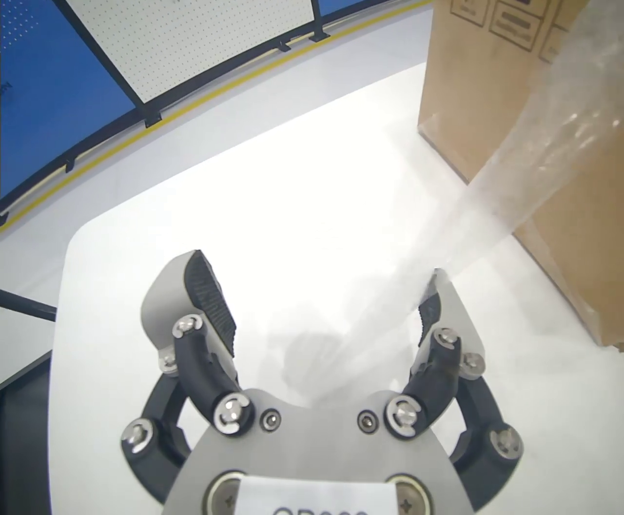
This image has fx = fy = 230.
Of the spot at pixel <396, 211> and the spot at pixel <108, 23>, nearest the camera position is the spot at pixel <396, 211>.
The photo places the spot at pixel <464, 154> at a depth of one hundred eighty-eight millimetres.
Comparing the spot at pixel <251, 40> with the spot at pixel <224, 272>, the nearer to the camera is the spot at pixel <224, 272>.
